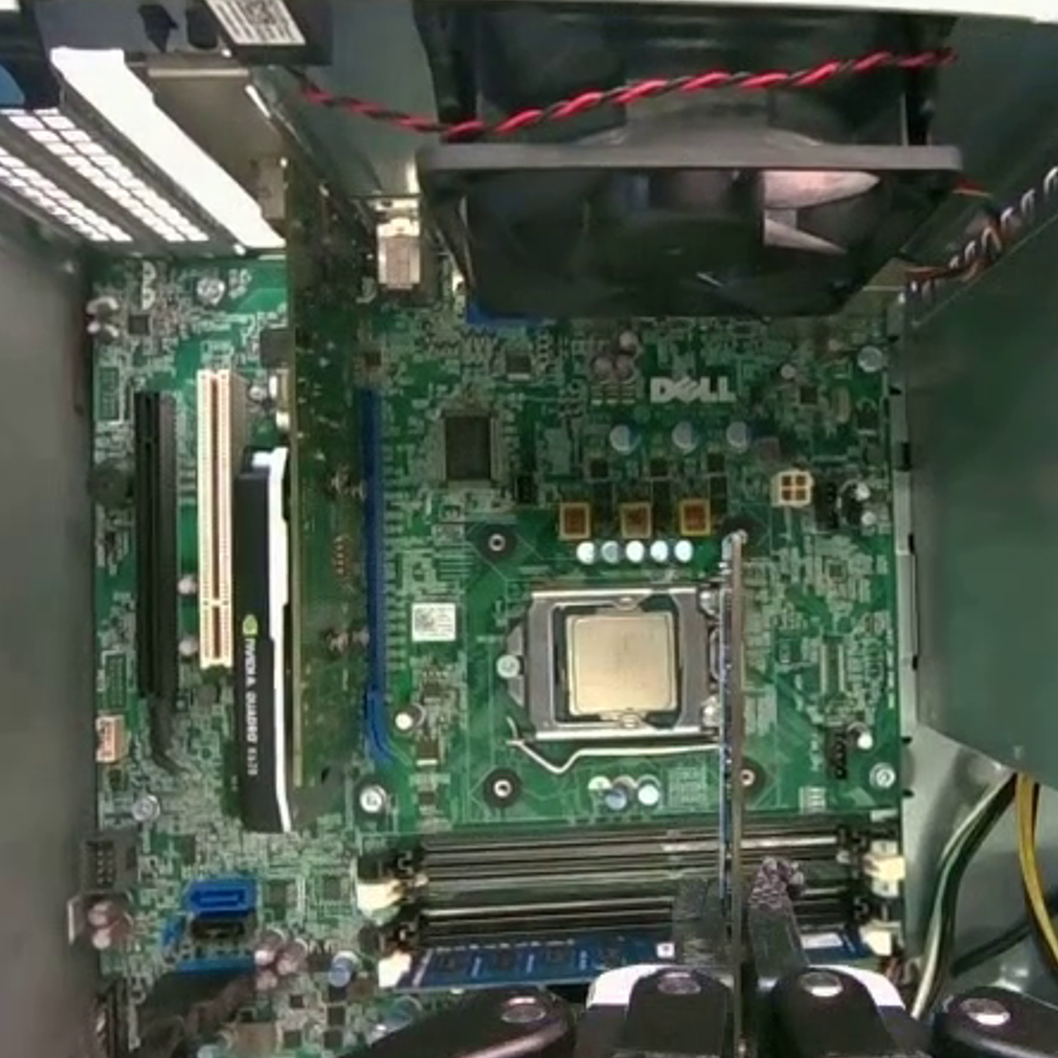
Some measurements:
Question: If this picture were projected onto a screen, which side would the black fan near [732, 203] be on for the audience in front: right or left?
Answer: right

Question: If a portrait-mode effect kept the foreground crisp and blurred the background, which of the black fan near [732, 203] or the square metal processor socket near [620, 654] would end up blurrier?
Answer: the square metal processor socket

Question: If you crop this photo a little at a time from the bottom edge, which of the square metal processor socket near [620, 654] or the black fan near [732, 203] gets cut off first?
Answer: the square metal processor socket

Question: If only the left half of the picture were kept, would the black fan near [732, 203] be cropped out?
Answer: yes

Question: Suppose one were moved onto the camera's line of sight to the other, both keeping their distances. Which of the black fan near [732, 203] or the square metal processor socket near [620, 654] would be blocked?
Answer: the square metal processor socket

